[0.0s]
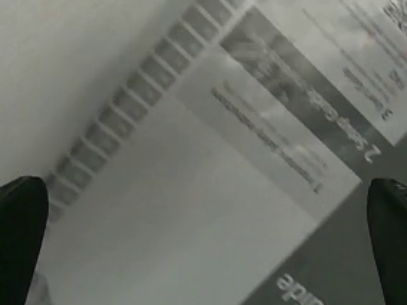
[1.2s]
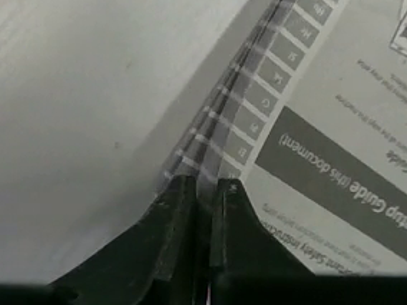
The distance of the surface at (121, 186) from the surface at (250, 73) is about 5.1 centimetres.
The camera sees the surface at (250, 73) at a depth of 15.2 centimetres.
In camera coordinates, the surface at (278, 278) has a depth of 3.5 centimetres.
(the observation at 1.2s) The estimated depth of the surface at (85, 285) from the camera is 8.1 centimetres.
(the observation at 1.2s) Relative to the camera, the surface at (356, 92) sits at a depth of 16.1 centimetres.
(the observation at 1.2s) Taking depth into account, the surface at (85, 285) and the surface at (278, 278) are 5.1 centimetres apart.
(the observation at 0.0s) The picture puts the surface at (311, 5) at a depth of 21.1 centimetres.
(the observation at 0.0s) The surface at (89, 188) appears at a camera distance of 22.4 centimetres.
